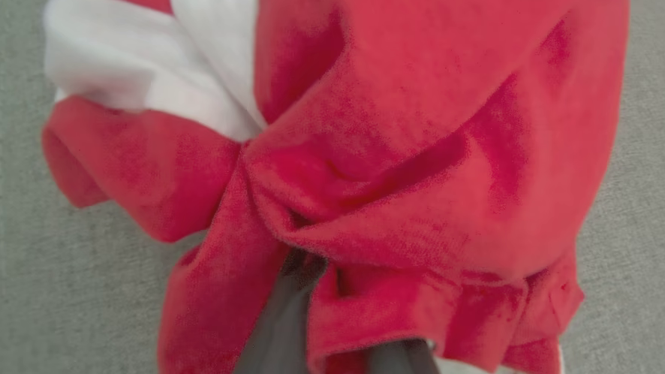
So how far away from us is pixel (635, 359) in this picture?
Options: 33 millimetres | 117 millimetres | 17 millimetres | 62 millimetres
117 millimetres
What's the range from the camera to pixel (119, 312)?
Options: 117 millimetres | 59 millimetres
117 millimetres
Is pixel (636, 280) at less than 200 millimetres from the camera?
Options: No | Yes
Yes
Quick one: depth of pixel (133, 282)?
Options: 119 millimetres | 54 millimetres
119 millimetres
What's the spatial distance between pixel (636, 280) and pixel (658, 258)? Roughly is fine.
15 millimetres.
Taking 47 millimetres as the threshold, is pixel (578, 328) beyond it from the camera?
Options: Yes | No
Yes
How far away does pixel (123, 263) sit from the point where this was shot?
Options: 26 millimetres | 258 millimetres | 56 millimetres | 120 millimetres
120 millimetres
